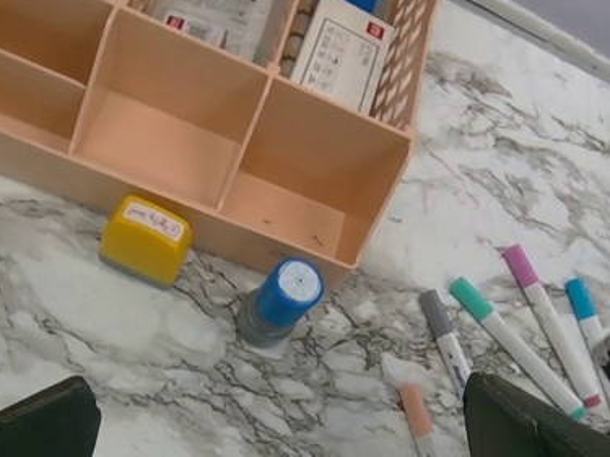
**Question:** If a tool must reach the grey cap at (431, 308) from the side facing the yellow block at (147, 239), is that left or right, from the camera's view?
**Answer:** left

**Question:** After a horizontal flip (left swapped with right), which half of the image would the yellow block at (147, 239) be in, right or left?
**Answer:** right

**Question:** To move the grey cap at (431, 308) off the picture by the shortest route, should it be slid left or right?
**Answer:** right

